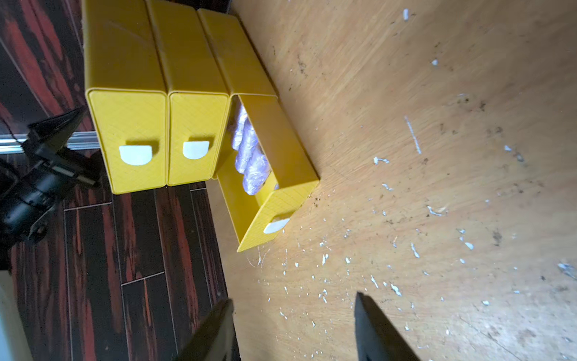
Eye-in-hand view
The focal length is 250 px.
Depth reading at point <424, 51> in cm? Around 17.9 centimetres
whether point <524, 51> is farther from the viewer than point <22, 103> No
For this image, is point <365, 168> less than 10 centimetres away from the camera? No
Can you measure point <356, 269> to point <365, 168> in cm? Around 10.6 centimetres
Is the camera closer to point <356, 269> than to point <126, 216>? Yes
